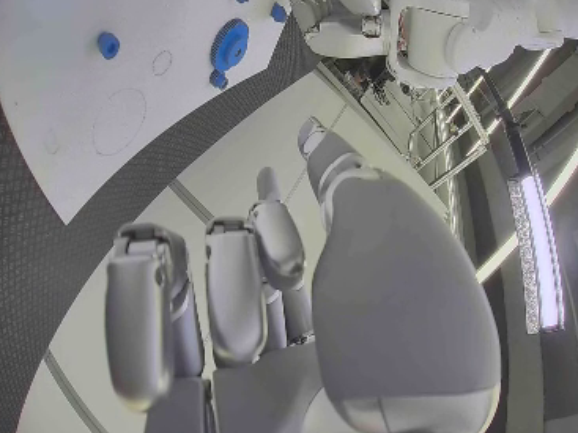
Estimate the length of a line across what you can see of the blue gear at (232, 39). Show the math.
Real span ≈ 6.0 cm
Opposite edges: (217, 70), (242, 21)
Span in pixels = √((242 − 217)² + (70 − 21)²) = 55 px
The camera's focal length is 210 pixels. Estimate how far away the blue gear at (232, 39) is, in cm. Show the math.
Distance = focal length × real span ÷ span in pixels = 210 × 6.0 ÷ 55 = 22.9 cm
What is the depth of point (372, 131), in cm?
126.1
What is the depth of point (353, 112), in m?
1.278
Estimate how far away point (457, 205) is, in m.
2.401
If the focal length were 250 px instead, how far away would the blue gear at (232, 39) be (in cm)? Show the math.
Distance = focal length × real span ÷ span in pixels = 250 × 6.0 ÷ 55 = 27.3 cm
